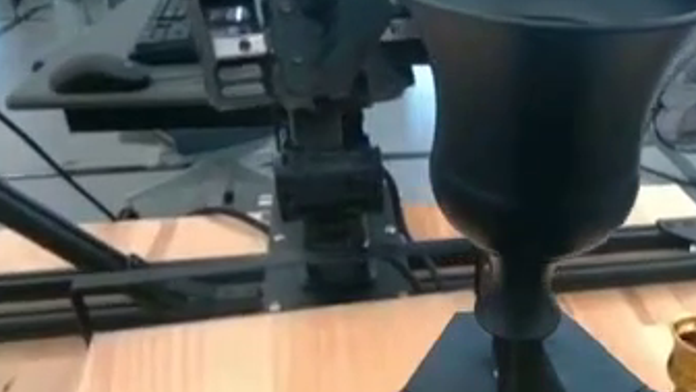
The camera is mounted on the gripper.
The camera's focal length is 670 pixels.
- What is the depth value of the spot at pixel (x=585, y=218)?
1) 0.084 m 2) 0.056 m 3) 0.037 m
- 1
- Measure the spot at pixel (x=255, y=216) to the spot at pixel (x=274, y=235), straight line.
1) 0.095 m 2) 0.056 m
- 2
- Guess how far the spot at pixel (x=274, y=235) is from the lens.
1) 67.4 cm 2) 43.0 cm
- 1
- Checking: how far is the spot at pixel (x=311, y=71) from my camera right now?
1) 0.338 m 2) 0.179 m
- 1
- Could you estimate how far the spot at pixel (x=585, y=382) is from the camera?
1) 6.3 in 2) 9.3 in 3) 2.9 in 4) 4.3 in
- 3
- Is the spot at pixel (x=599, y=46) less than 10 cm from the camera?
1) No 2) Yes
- 2
